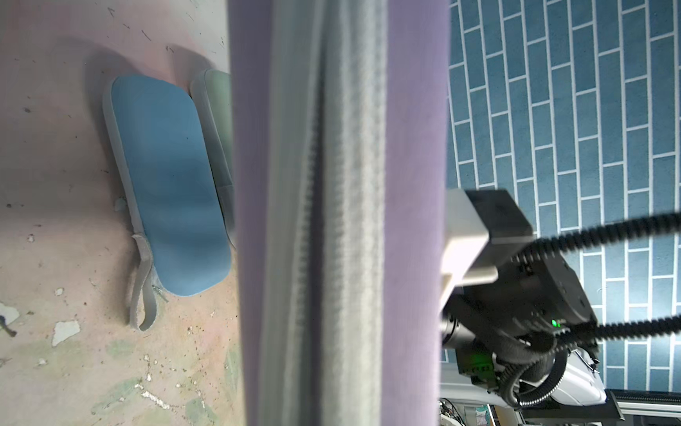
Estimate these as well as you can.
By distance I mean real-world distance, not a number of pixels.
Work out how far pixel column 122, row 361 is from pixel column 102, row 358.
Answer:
distance from pixel column 122, row 361 to pixel column 102, row 358 is roughly 1.5 cm
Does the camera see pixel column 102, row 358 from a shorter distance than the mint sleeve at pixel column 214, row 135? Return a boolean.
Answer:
True
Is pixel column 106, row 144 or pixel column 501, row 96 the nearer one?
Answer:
Between pixel column 106, row 144 and pixel column 501, row 96, the one more in the foreground is pixel column 106, row 144.
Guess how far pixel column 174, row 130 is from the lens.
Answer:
The distance from the camera to pixel column 174, row 130 is 22.9 cm.
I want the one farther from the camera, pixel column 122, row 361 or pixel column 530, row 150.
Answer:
Between pixel column 530, row 150 and pixel column 122, row 361, the one that lies farther from the camera is pixel column 530, row 150.
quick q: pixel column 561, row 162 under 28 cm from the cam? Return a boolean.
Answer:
False
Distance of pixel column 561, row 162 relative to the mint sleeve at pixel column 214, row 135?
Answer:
Measured point to point, the mint sleeve at pixel column 214, row 135 and pixel column 561, row 162 are 72.8 cm apart.
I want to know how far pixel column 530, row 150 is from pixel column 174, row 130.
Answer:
Pixel column 174, row 130 lies at a distance from pixel column 530, row 150 of about 72.0 cm.
